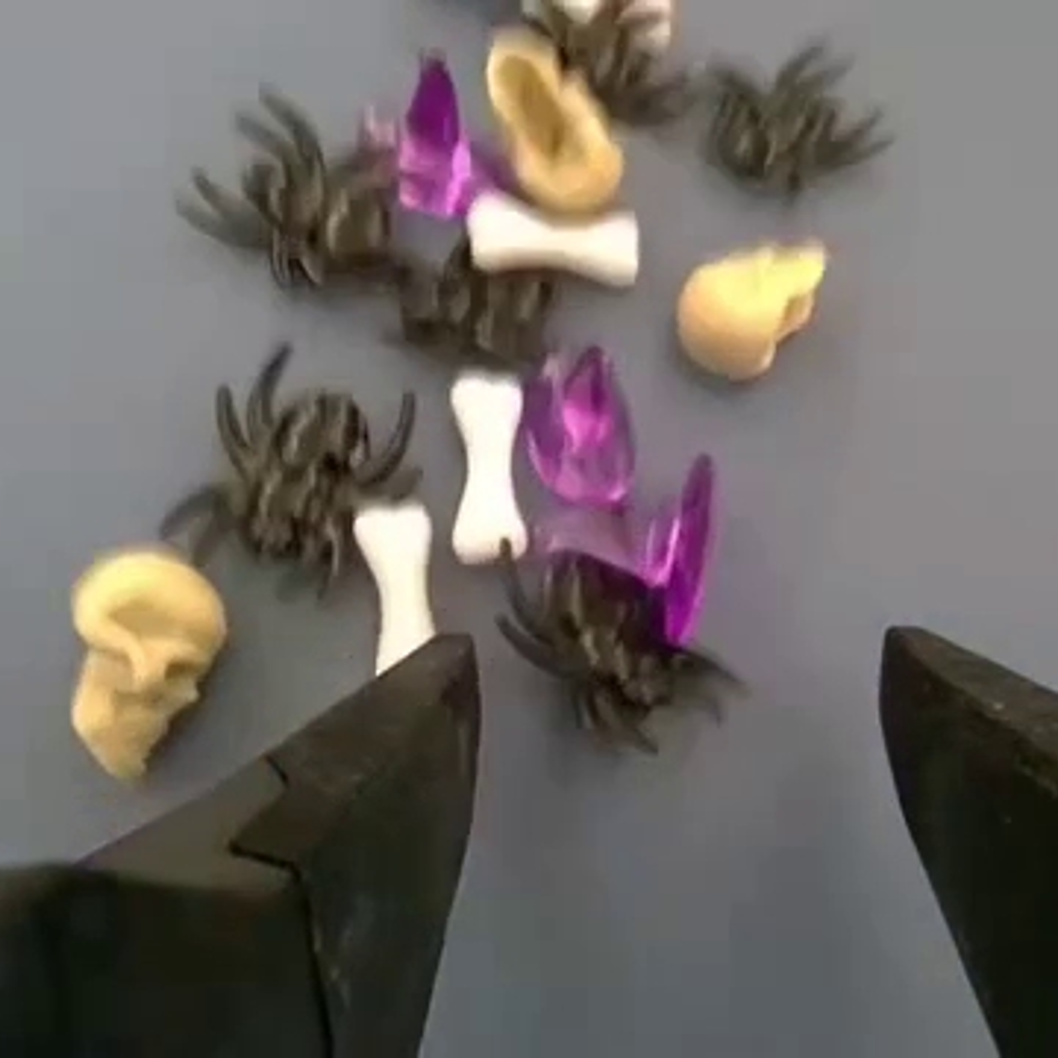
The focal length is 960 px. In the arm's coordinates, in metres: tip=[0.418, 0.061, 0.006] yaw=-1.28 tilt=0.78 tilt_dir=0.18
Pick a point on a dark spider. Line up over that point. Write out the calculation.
Dark spider: pixel (603, 633)
Where the gripper would land: (663, 713)
Error right in the picture ≈ -0.008 m
Error up in the picture ≈ 0.010 m
Picture right, in the arm's axes = (cos(yaw), sin(yaw)) = (cos(-1.28), sin(-1.28)) = (0.287, -0.958)
Picture up, in the arm's axes = (-sin(yaw), cos(yaw)) = (0.958, 0.287)
Move = error right × picture right + error up × picture up = -0.008 × (0.287, -0.958) + 0.010 × (0.958, 0.287) = (0.007, 0.011) m
Target = tip + move = (0.418, 0.061) + (0.007, 0.011) = (0.425, 0.072) m
Distance to move = √(0.007² + 0.011²) = 0.013 m
Lined up already (within 0.02 m)? 0.013 < 0.02, so yes
